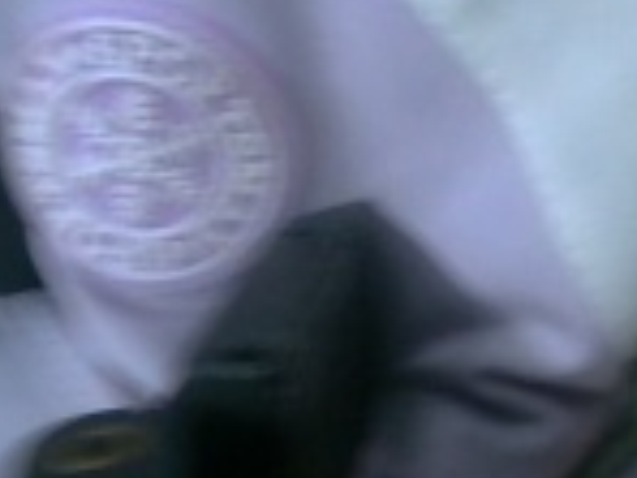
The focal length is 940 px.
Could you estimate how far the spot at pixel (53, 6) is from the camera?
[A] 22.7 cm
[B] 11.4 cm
B

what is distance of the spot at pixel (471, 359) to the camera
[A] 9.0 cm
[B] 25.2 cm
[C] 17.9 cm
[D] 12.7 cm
A

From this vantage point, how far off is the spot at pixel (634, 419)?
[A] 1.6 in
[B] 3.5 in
B

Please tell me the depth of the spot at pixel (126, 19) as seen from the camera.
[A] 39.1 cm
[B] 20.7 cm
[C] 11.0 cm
C

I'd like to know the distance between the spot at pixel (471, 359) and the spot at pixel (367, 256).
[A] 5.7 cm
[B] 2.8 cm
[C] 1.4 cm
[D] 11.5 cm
C

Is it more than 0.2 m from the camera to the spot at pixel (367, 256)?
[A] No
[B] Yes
A

